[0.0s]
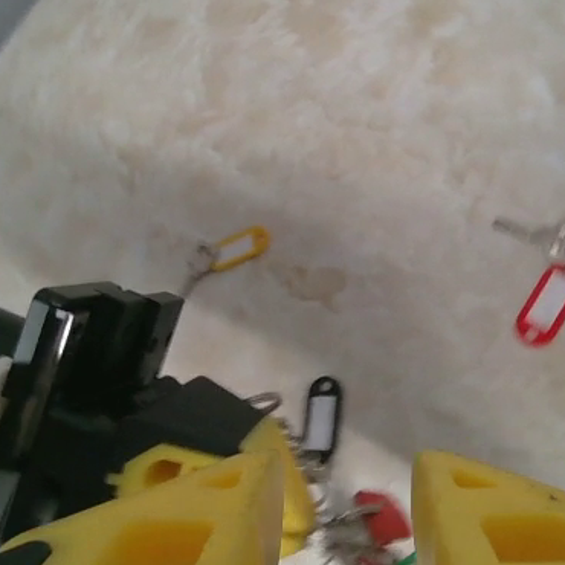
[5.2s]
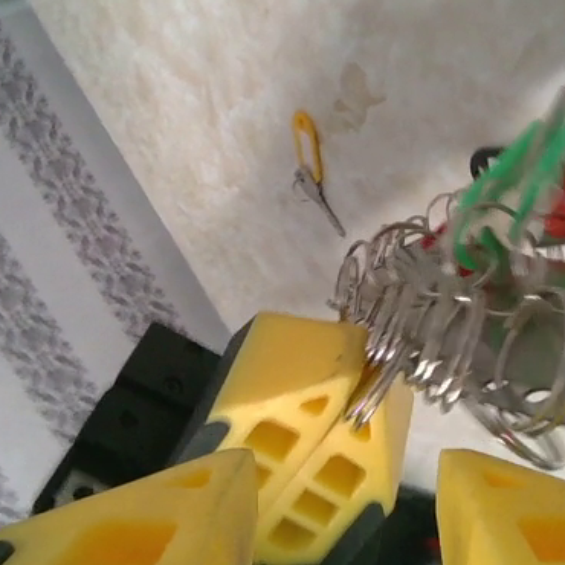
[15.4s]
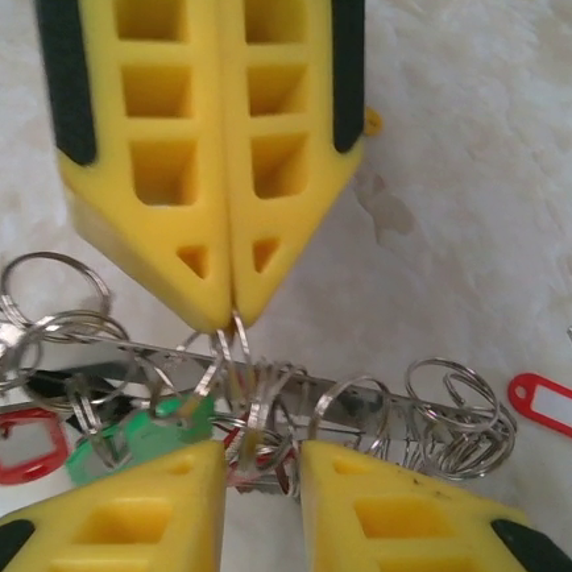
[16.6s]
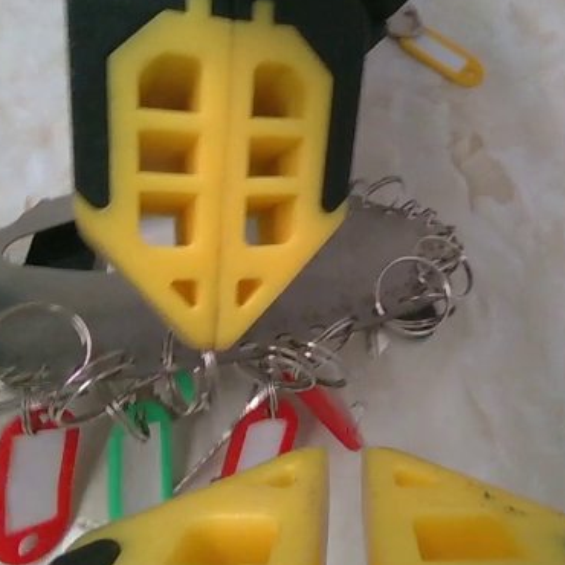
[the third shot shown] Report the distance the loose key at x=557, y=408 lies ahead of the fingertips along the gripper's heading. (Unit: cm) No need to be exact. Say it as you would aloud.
Twelve centimetres
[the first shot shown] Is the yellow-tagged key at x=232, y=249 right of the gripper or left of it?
Left
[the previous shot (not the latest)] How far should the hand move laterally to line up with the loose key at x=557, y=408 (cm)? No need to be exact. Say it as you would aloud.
Right fourteen centimetres
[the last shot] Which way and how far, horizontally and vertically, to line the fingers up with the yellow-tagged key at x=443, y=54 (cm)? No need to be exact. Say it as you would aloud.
Right five centimetres; up three centimetres
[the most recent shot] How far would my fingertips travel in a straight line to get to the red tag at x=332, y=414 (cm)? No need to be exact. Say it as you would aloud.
Twelve centimetres
